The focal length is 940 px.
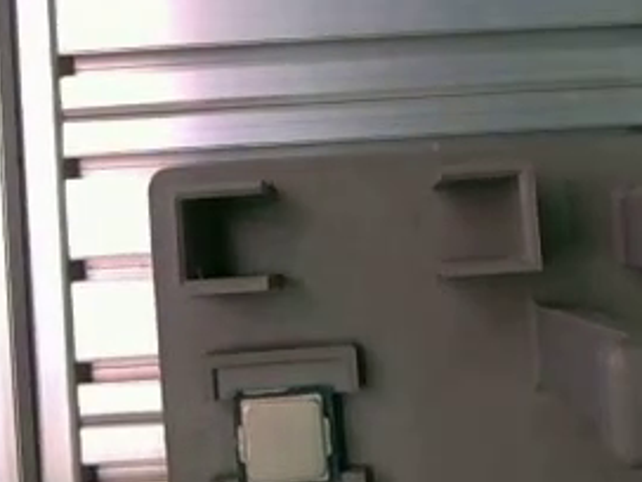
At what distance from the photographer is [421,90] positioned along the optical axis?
36.5cm

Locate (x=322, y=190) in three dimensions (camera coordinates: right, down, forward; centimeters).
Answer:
(0.1, -2.0, 36.0)

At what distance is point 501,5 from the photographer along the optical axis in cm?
36.3

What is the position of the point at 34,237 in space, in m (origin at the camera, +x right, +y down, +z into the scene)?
(-0.112, -0.002, 0.370)

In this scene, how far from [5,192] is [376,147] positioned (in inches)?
5.74

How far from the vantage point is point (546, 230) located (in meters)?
0.358

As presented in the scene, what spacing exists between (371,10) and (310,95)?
0.041m

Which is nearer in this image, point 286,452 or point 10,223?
point 286,452

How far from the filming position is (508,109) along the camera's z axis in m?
0.364

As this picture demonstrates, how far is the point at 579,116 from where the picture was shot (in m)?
0.362

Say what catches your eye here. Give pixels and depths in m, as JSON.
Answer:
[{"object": "cpu", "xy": [286, 443], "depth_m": 0.347}]

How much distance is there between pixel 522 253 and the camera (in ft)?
1.046

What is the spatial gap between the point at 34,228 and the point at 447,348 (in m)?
0.167

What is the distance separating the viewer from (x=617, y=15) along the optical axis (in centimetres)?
36.1

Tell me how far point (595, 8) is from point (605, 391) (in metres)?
0.192

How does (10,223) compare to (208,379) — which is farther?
(10,223)

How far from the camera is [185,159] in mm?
369
